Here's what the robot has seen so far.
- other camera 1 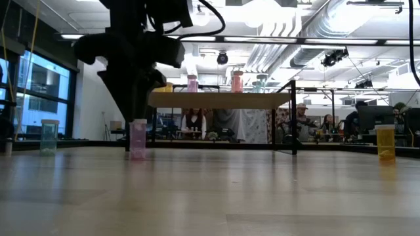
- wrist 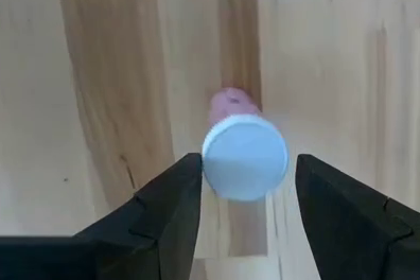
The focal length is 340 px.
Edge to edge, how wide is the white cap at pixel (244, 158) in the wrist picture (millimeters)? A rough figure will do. 26 mm
